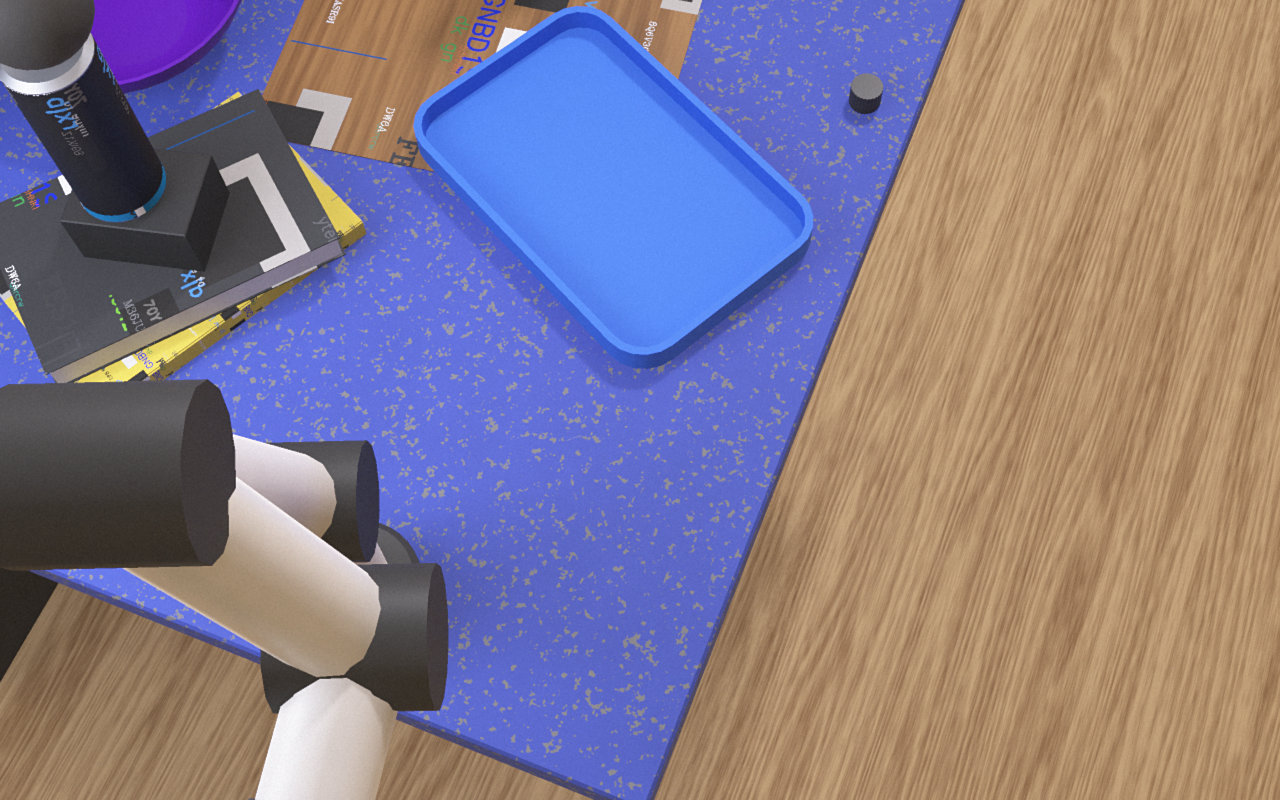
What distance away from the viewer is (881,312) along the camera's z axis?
1874 millimetres

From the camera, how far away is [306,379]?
95.4 centimetres

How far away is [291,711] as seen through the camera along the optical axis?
0.591m

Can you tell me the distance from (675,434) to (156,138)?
15.58 inches

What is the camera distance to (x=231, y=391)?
95.2cm

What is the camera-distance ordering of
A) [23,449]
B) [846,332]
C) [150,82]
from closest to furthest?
[23,449] → [150,82] → [846,332]

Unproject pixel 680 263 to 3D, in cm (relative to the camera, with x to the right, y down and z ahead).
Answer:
(2.6, -8.9, 98.0)

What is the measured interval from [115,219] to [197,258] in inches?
2.11

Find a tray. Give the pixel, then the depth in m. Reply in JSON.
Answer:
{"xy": [614, 185], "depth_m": 1.007}

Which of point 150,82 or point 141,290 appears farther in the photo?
point 150,82

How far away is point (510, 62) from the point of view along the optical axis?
104.7 cm

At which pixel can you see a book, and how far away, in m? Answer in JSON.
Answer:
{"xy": [159, 302], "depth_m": 0.938}

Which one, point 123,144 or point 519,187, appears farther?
point 519,187

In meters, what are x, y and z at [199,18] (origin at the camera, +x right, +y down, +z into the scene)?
(-0.314, -0.272, 1.075)

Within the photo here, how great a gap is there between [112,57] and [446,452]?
1.298 ft

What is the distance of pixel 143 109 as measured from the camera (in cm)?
104.8

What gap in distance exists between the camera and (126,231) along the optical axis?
0.914 meters

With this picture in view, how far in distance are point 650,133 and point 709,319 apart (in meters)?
0.156

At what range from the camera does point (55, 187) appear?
0.977m
